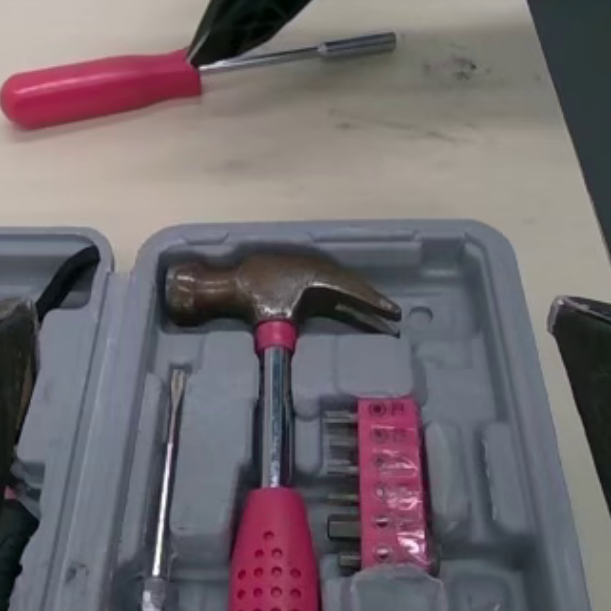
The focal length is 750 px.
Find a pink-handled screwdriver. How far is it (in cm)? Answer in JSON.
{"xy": [103, 86], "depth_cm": 31.8}
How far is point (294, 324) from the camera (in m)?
0.23
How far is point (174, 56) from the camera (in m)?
0.33
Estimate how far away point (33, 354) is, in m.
0.11
